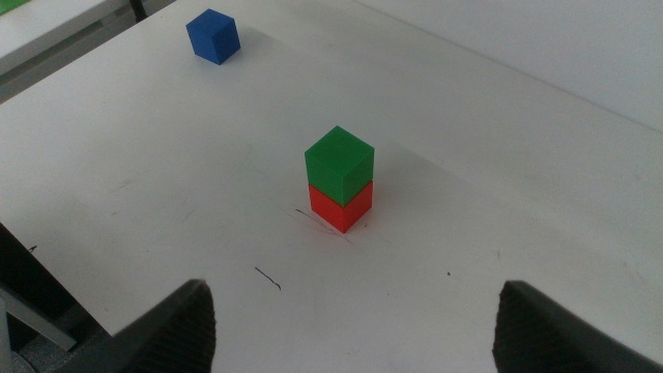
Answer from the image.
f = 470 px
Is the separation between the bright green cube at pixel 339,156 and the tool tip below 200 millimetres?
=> Nope.
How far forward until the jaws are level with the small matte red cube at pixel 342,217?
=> Around 358 millimetres.
